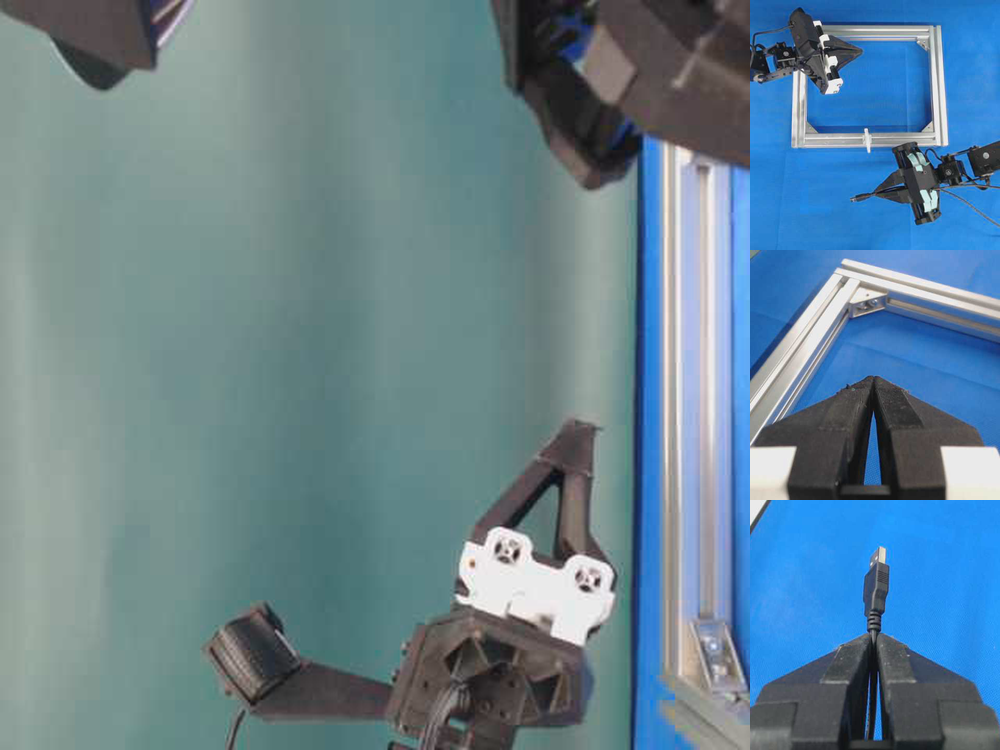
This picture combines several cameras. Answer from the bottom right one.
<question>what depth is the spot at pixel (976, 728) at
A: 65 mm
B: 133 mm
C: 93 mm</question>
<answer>A: 65 mm</answer>
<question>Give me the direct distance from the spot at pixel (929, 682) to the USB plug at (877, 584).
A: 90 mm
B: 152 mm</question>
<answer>A: 90 mm</answer>
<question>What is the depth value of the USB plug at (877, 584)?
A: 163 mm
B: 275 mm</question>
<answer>A: 163 mm</answer>
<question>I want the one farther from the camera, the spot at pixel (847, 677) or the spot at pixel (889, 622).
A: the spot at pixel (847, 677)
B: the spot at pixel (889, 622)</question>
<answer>B: the spot at pixel (889, 622)</answer>
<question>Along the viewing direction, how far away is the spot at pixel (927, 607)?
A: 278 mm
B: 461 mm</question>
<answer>A: 278 mm</answer>
